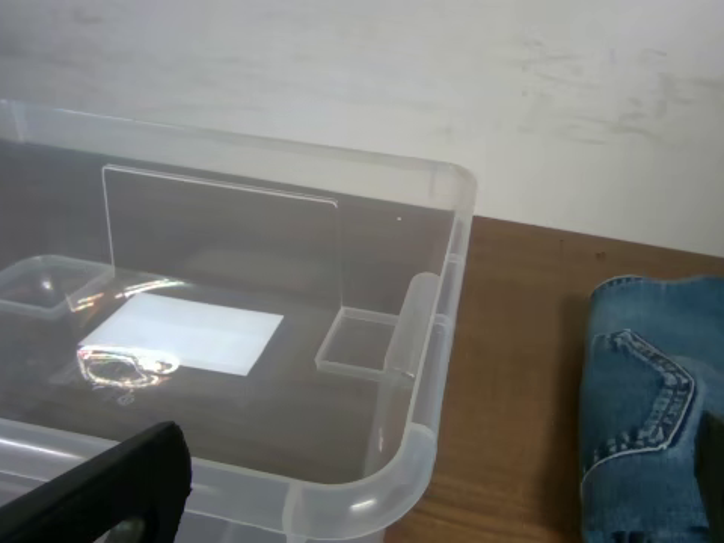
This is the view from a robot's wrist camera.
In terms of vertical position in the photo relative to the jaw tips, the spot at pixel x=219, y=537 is further down.
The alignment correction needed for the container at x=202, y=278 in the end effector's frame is 19 cm to the left and 11 cm down.
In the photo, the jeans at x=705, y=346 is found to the right of the gripper.
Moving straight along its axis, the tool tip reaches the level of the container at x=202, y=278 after 31 cm.
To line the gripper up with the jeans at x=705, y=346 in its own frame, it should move 19 cm to the right and 11 cm down.
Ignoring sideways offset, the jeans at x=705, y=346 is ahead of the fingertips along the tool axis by 21 cm.
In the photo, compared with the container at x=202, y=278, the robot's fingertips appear lower.
